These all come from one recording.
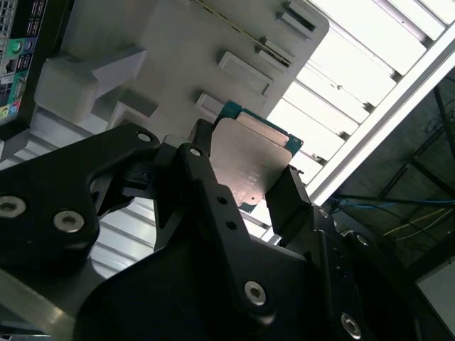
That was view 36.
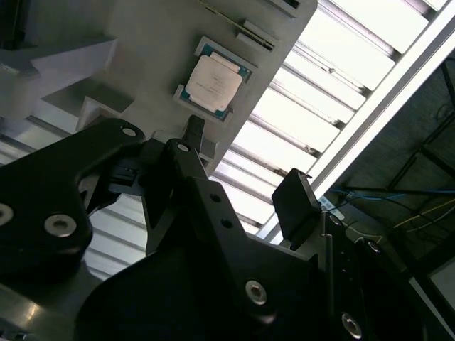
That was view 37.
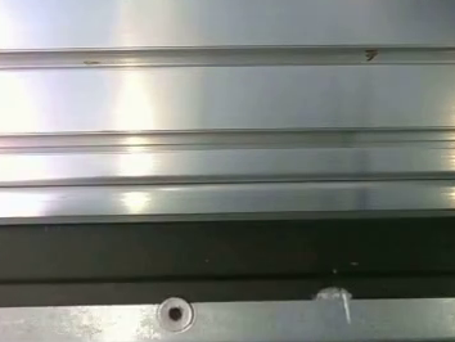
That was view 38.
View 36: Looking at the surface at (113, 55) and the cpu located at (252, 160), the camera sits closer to the cpu located at (252, 160).
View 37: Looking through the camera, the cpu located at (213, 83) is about 257 millimetres away.
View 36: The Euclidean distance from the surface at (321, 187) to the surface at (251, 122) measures 256 millimetres.
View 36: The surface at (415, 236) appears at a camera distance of 1440 millimetres.
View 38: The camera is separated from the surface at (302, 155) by 257 millimetres.
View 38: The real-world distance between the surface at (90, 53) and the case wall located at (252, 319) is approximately 216 millimetres.
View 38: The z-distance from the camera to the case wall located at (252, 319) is 73 millimetres.
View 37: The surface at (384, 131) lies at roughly 1171 millimetres from the camera.
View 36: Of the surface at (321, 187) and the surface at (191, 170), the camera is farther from the surface at (321, 187).
